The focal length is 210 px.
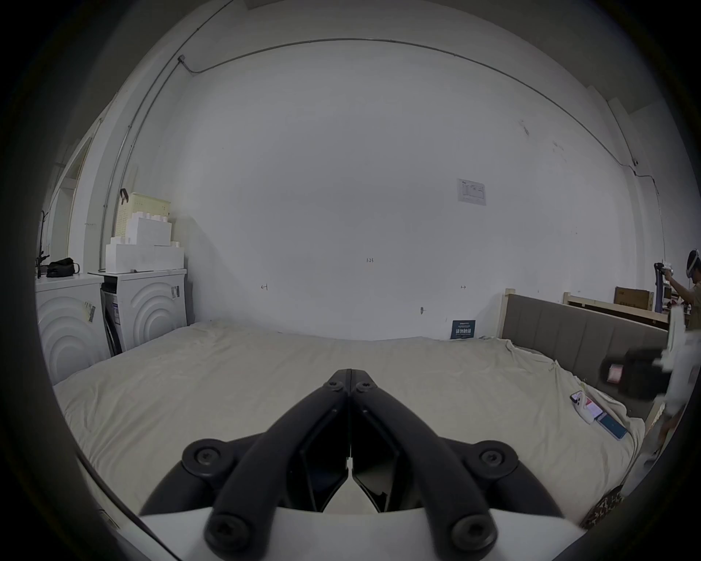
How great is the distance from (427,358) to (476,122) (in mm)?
1714

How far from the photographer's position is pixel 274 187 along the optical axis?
1.181 meters

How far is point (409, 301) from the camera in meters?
1.207

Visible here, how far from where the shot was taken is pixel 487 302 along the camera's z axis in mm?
1191

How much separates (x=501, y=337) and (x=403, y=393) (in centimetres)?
93.9

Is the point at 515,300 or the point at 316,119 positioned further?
the point at 316,119

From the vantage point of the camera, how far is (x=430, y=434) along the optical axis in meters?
0.054

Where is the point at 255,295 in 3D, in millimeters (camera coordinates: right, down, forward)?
(-609, 90, 1234)

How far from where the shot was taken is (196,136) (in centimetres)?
115.8

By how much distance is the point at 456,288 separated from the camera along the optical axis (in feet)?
3.916

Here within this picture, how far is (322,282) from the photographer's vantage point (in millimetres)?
1214

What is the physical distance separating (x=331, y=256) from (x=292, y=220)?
1.102 feet

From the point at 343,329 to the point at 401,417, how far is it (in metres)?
1.189

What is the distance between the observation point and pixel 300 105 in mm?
1125

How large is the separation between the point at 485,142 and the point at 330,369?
5.859 ft

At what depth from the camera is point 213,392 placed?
0.496m

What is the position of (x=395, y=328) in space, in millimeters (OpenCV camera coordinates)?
(269, 288, 1219)

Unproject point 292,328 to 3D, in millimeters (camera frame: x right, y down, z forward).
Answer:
(-362, 298, 1238)

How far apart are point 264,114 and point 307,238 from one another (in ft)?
3.566

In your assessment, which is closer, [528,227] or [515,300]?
[515,300]
